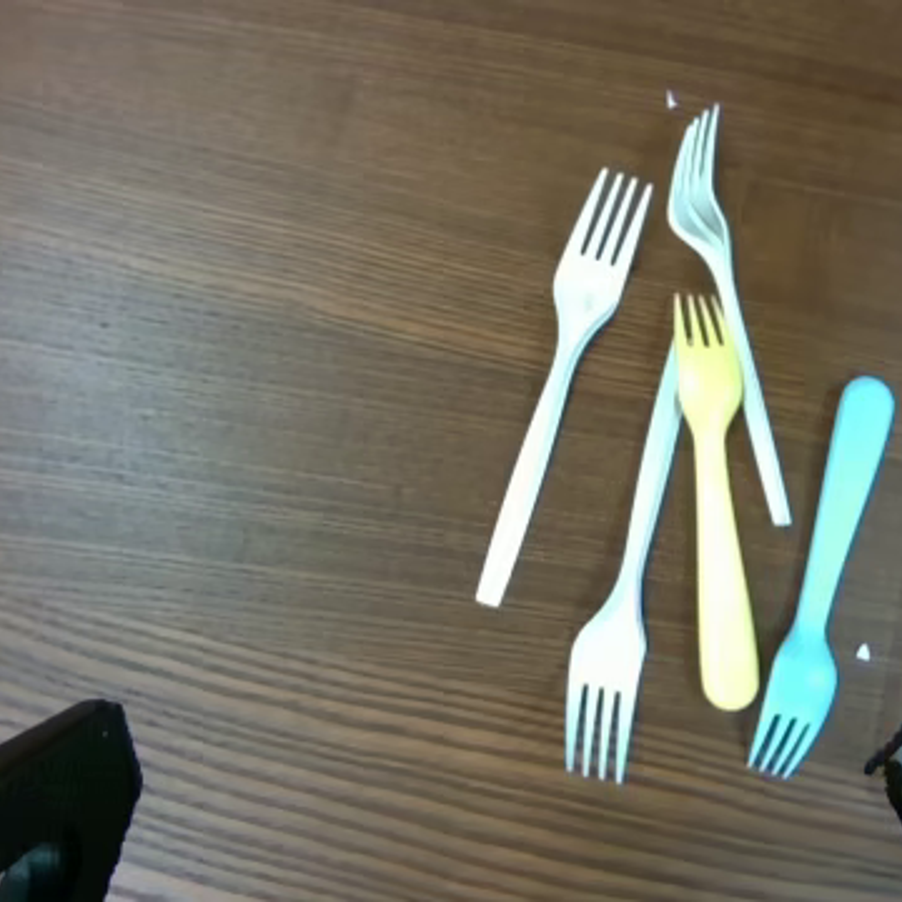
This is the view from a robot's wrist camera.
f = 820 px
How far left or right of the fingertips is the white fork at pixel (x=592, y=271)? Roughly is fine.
right 0.03 meters
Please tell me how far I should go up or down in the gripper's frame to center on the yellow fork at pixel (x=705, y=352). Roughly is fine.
down 0.03 meters
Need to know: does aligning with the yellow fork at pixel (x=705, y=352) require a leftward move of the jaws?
nope
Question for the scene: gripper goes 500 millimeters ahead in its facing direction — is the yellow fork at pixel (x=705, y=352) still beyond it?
nope
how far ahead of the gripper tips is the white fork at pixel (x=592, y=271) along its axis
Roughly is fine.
0.25 meters
